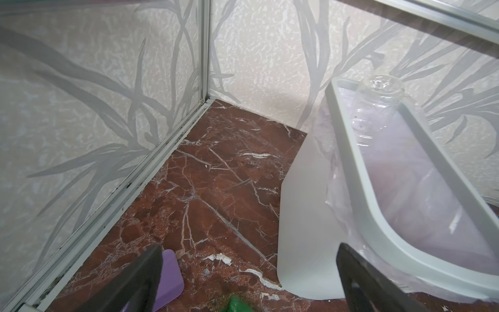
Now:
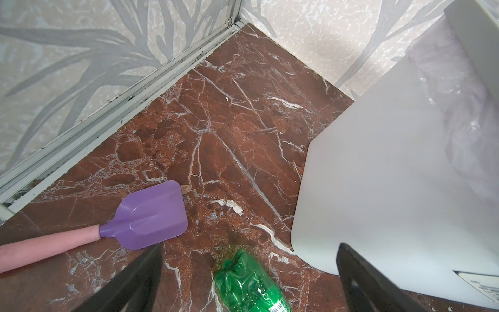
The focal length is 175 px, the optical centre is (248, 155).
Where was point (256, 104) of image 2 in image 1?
[231, 163]
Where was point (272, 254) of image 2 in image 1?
[263, 294]
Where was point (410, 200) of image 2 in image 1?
[323, 226]
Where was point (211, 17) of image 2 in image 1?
[186, 103]
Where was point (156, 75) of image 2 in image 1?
[147, 160]
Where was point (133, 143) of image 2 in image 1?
[133, 225]
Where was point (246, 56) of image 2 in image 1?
[217, 126]
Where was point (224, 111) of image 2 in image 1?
[204, 176]
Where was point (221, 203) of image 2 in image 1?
[212, 258]
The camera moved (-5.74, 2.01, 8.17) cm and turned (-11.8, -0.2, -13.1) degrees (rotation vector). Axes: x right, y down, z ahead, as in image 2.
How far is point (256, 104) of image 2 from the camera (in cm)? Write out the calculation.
Match in image 1: (231, 163)
Lens distortion: small
Corrected for the turn = (231, 163) rotated by (11.8, 0.2, 13.1) degrees = (234, 123)
Disparity in x = 234 − 256 = -22 px
Pixels from centre = 234 − 248 = -14 px
Depth = (focal length × move right − pixels from centre × move ahead) / disparity = (175 × (-5.74) − (-14) × 8.17) / (-22) = (-1004.5 − (-114.38)) / (-22) = -890.12 / (-22) = 40.5 cm
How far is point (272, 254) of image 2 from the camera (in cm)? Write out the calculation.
Match in image 1: (263, 294)
Lens distortion: small, but non-square pixels can throw off triangulation
Depth by eye ≈ 28.2 cm
